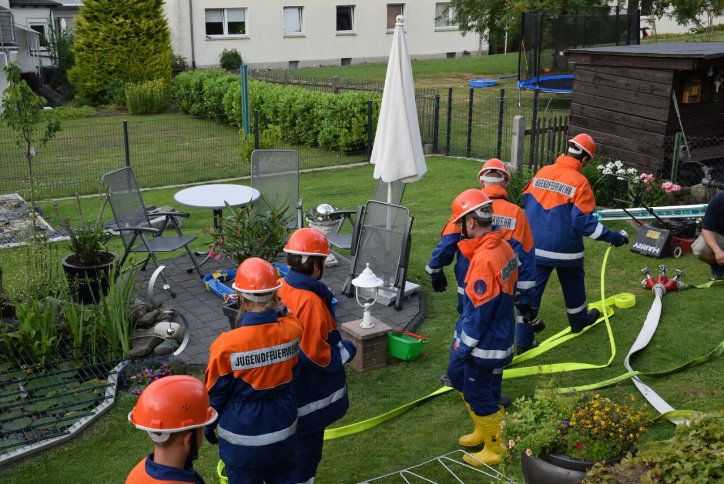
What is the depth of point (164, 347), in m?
6.49
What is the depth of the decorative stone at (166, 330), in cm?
669.9
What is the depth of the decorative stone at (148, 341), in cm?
648.4
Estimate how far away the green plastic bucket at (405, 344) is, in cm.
659.8
